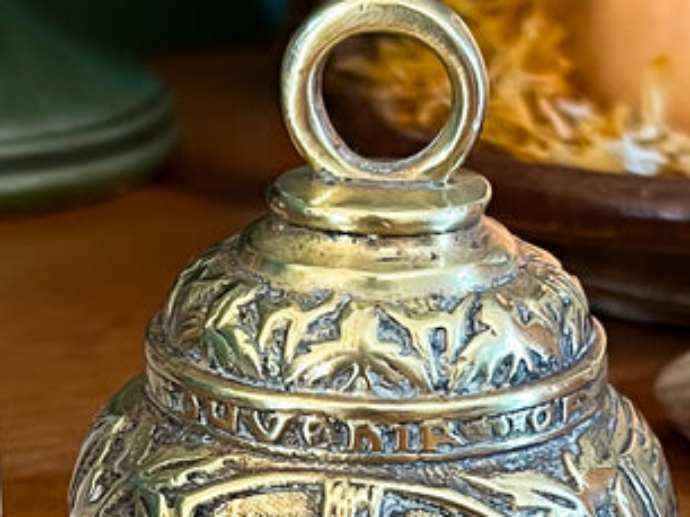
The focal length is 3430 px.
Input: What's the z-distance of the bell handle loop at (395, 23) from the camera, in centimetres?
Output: Approximately 34 centimetres.
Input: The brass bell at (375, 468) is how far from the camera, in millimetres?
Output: Estimated at 329 millimetres.
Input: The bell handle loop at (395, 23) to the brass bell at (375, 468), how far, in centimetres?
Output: Approximately 4 centimetres.
